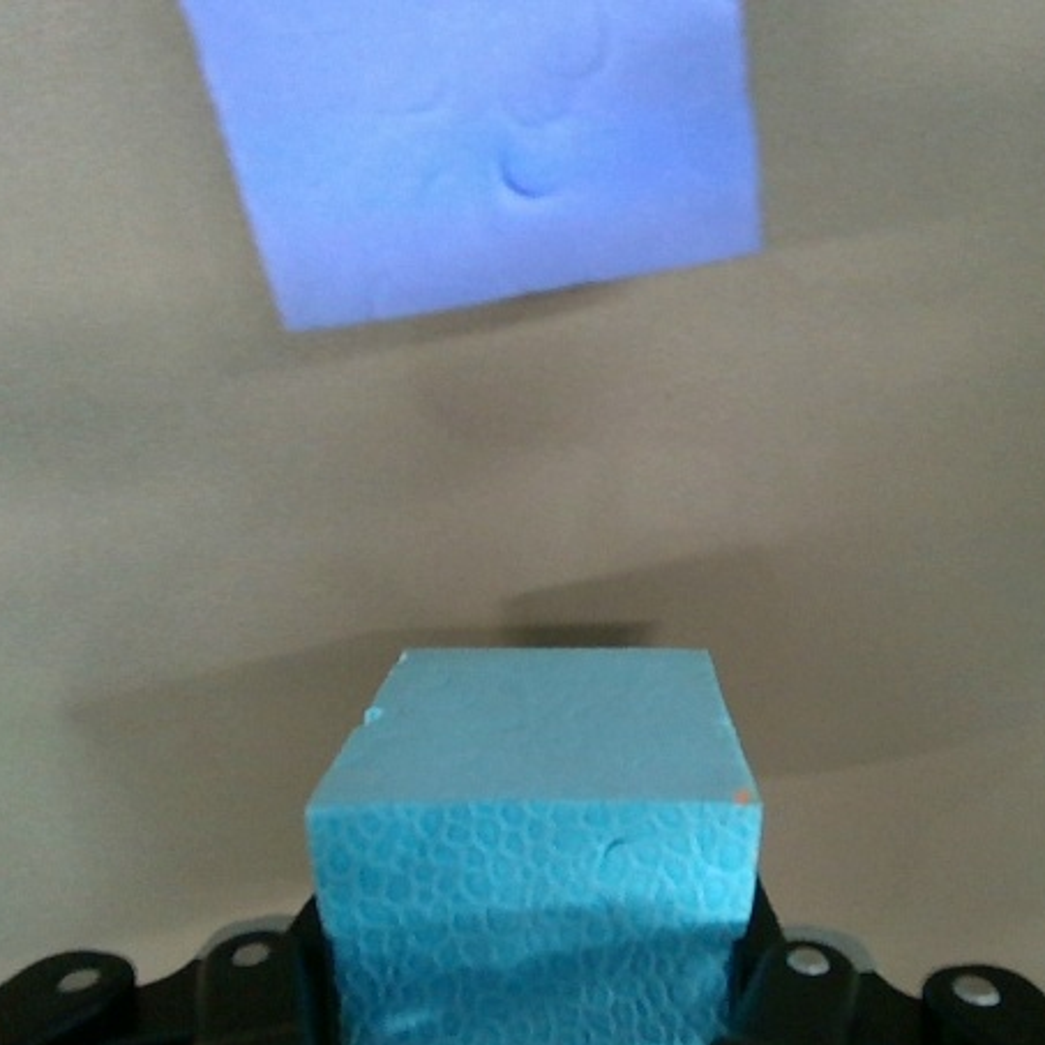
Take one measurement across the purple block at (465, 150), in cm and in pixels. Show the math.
True span: about 6.1 cm
Edges: (230, 166), (753, 132)
Span in the image = sqrt((753 - 230)^2 + (166 - 132)^2) = 524 px
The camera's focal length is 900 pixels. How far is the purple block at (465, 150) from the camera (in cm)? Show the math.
Depth = focal length * true span / span in the image = 900 * 6.1 / 524 = 10.5 cm
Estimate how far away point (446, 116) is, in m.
0.101
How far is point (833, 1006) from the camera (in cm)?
10.5
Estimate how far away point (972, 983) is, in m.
0.107
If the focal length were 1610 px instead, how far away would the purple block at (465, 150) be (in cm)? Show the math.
Depth = focal length * true span / span in the image = 1610 * 6.1 / 524 = 18.7 cm
